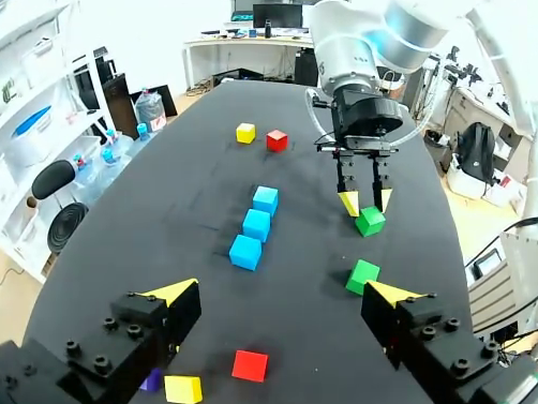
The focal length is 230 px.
What's the depth to the green cube at pixel <363, 271>? (Unit: centimetres) -> Maybe 24.5 centimeters.
What's the depth to the red cube at pixel <250, 364>? (Unit: centimetres) -> Maybe 17.4 centimeters.
What's the depth to the blue cube at pixel <247, 249>? (Unit: centimetres) -> Maybe 26.4 centimeters.
